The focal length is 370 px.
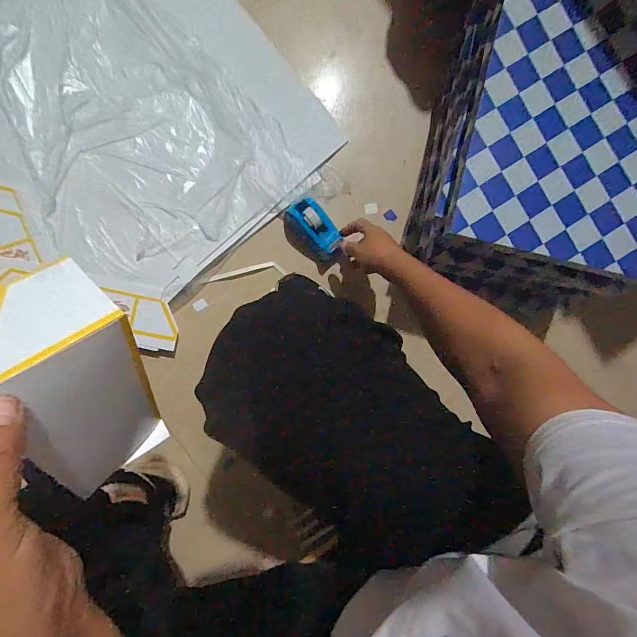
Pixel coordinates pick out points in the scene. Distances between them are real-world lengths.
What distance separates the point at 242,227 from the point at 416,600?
57.6cm

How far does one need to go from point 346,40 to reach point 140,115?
387mm

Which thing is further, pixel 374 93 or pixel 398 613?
pixel 374 93

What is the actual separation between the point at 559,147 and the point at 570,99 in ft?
0.22

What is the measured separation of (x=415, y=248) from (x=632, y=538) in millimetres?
513

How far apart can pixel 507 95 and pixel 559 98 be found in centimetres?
7.2

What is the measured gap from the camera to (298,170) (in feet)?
2.14

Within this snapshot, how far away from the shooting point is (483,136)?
48.1cm

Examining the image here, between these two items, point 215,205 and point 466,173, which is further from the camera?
point 215,205

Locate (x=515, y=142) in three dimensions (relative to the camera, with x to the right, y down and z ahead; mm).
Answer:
(258, -231, 480)

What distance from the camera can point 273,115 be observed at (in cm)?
64.0

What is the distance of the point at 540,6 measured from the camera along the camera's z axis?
0.48m

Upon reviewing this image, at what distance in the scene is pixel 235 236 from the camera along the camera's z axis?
2.147 ft

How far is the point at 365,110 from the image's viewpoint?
0.70 m

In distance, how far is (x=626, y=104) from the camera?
496mm

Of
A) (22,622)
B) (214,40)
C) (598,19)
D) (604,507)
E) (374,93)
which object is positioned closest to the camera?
(22,622)

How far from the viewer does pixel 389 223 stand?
27.01 inches

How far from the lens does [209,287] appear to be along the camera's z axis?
0.67 metres

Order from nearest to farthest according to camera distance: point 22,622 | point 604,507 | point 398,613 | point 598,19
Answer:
1. point 22,622
2. point 604,507
3. point 398,613
4. point 598,19

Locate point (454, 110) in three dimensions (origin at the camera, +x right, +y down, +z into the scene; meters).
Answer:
(0.212, -0.324, 0.573)

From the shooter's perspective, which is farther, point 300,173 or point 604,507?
point 300,173

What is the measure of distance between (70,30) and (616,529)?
89.7cm

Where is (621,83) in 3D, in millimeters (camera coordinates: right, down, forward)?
(404, -313, 490)
